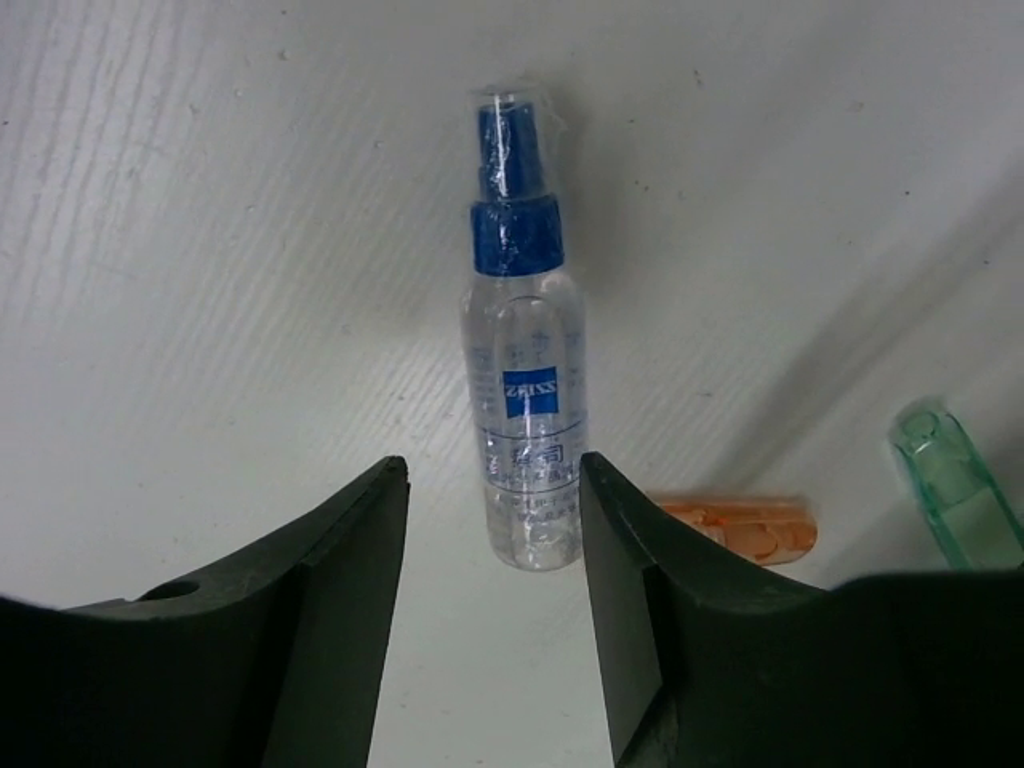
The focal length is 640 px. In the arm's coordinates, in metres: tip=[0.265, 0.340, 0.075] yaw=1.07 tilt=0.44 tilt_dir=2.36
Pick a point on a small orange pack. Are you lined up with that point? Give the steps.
Small orange pack: pixel (736, 528)
Where the gripper would land: (481, 404)
Error right in the picture ~ 0.086 m
Error up in the picture ~ -0.058 m
Picture right, in the arm's axes = (cos(yaw), sin(yaw)) = (cos(1.07), sin(1.07)) = (0.480, 0.877)
Picture up, in the arm's axes = (-sin(yaw), cos(yaw)) = (-0.877, 0.480)
Move = error right * picture right + error up * picture up = 0.086 * (0.480, 0.877) + (-0.058) * (-0.877, 0.480) = (0.092, 0.048) m
New position = tip + move = (0.265, 0.340) + (0.092, 0.048) = (0.357, 0.388) m
Distance to move = sqrt(0.092**2 + 0.048**2) = 0.104 m
Lined up (within 0.02 m)? 0.104 >= 0.02, so no
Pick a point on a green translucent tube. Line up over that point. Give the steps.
Green translucent tube: pixel (957, 480)
Where the gripper would land: (481, 404)
Error right in the picture ~ 0.161 m
Error up in the picture ~ -0.043 m
Picture right, in the arm's axes = (cos(yaw), sin(yaw)) = (cos(1.07), sin(1.07)) = (0.480, 0.877)
Picture up, in the arm's axes = (-sin(yaw), cos(yaw)) = (-0.877, 0.480)
Move = error right * picture right + error up * picture up = 0.161 * (0.480, 0.877) + (-0.043) * (-0.877, 0.480) = (0.115, 0.121) m
New position = tip + move = (0.265, 0.340) + (0.115, 0.121) = (0.380, 0.461) m
Distance to move = sqrt(0.115**2 + 0.121**2) = 0.167 m
Lined up already (within 0.02 m)? 0.167 >= 0.02, so no
